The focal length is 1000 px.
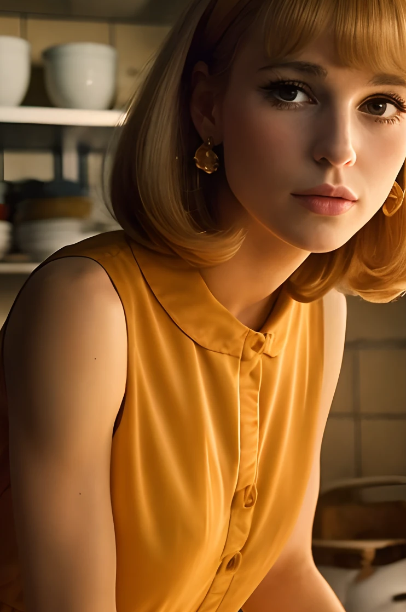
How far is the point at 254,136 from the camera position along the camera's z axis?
0.51 meters

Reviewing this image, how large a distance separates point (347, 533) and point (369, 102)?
964 millimetres

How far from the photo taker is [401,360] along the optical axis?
141 centimetres

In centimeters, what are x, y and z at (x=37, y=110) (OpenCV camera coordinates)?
(-22, -26, 137)

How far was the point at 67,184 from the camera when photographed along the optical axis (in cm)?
150

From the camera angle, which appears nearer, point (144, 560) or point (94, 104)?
point (144, 560)

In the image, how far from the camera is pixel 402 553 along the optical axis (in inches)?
50.2

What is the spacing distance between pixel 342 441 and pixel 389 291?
77 cm

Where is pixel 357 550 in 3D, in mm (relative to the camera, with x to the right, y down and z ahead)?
(203, 321, 1307)

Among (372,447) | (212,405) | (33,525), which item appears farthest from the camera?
(372,447)

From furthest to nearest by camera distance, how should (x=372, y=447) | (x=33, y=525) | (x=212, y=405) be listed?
(x=372, y=447) → (x=212, y=405) → (x=33, y=525)

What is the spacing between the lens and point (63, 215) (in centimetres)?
148

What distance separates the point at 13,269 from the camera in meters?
1.44

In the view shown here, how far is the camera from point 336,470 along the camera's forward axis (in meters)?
1.41

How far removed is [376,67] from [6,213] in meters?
1.05

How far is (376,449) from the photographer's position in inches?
54.4

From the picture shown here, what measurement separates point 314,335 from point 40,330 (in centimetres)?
23

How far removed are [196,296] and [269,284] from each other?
0.17 ft

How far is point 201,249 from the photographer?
56 cm

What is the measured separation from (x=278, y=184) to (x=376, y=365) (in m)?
0.95

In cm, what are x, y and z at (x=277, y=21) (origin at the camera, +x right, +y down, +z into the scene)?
(4, -14, 49)

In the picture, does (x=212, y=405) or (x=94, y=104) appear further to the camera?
(x=94, y=104)

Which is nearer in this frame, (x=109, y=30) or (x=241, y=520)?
(x=241, y=520)
